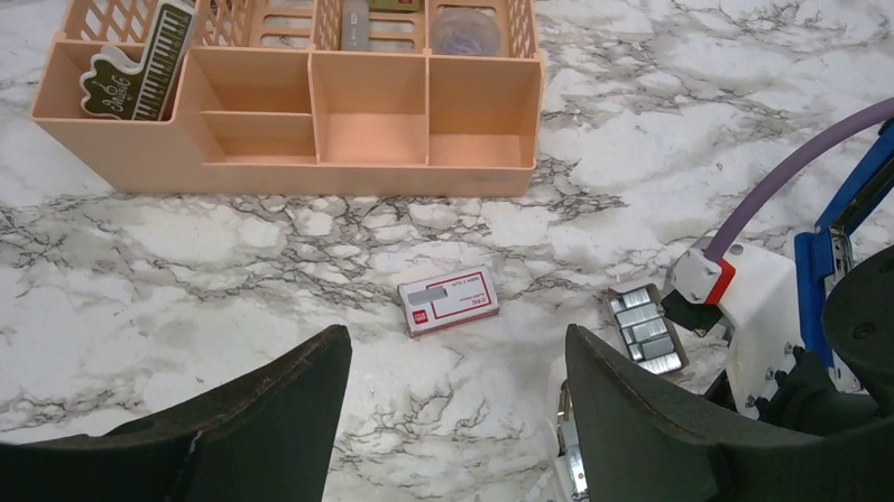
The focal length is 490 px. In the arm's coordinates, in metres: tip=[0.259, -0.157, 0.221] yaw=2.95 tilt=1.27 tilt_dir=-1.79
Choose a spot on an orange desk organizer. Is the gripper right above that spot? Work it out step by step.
Orange desk organizer: at (302, 118)
Spot straight below the gripper: (434, 415)
Gap right in the picture: about -0.105 m
Gap up in the picture: about 0.200 m
Picture right, in the arm's axes = (cos(yaw), sin(yaw)) = (cos(2.95), sin(2.95)) = (-0.982, 0.190)
Picture up, in the arm's axes = (-sin(yaw), cos(yaw)) = (-0.190, -0.982)
Move = gap right * picture right + gap up * picture up = -0.105 * (-0.982, 0.190) + 0.200 * (-0.190, -0.982) = (0.065, -0.216) m
Target = tip + move = (0.259, -0.157) + (0.065, -0.216) = (0.324, -0.373) m
Length of the move = sqrt(0.065^2 + (-0.216)^2) = 0.226 m
Lined up (within 0.02 m)? 0.226 >= 0.02, so no
